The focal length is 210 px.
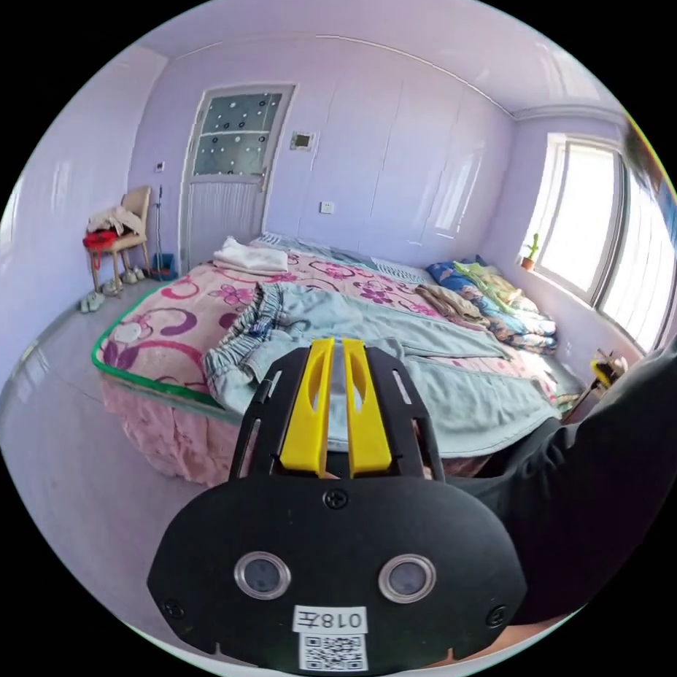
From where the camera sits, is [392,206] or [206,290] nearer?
[206,290]

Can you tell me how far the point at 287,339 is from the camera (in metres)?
0.479

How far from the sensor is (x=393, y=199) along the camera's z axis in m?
2.039

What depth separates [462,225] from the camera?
7.226 ft

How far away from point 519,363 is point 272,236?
2.457 metres

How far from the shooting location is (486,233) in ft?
7.304

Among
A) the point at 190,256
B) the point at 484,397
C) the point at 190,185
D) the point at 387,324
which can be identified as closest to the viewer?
the point at 484,397

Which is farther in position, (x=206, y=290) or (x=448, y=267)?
(x=448, y=267)

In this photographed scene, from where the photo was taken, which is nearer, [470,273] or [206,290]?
[206,290]

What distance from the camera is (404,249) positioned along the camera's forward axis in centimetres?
238.7

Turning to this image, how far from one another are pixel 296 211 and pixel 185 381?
89.62 inches

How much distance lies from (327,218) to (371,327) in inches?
75.76

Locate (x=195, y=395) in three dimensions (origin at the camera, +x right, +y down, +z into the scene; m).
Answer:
(-0.329, 0.128, 0.393)

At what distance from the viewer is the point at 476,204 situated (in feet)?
6.624

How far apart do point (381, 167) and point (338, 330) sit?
2.279m

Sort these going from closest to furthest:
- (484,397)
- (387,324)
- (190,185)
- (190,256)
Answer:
(484,397) → (387,324) → (190,185) → (190,256)

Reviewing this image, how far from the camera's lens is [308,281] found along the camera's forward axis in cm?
112.3

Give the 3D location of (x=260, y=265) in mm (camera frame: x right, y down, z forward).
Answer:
(-414, -382, 999)

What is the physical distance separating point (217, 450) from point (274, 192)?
2.464 meters

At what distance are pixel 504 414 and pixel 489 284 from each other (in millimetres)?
1618

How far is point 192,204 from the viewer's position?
183.0cm

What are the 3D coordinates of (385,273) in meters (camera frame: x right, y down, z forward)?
(0.445, -0.620, 1.860)

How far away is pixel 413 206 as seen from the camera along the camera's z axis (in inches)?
82.19
